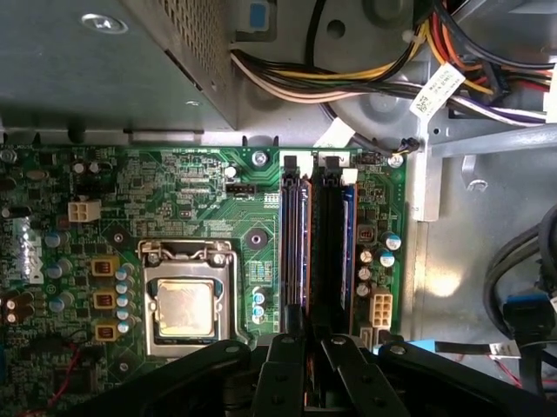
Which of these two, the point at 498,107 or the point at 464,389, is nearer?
the point at 464,389

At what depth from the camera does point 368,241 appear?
0.595 ft

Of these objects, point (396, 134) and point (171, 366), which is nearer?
point (171, 366)

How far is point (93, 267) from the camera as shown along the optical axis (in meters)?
0.183

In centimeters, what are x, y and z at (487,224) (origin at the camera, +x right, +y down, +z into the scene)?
(12.6, 0.7, 20.5)

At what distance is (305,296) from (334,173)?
0.200 feet

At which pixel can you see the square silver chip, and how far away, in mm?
(184, 308), 186 mm

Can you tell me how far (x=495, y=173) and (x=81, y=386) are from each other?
0.890ft

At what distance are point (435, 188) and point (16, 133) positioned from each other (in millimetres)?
230

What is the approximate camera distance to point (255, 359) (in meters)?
0.109

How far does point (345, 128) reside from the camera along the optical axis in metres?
0.181

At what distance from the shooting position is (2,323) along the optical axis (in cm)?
19.0

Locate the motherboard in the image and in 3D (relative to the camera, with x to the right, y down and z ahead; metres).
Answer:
(200, 187), at (-0.042, -0.013, 0.183)

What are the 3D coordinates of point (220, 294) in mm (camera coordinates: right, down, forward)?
(-32, 44, 186)

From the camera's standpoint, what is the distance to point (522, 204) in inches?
8.05

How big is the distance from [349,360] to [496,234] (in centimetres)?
15.6

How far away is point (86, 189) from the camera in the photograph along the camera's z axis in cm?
18.1

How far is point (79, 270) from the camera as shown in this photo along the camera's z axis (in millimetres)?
188

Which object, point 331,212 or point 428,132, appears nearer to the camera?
point 331,212
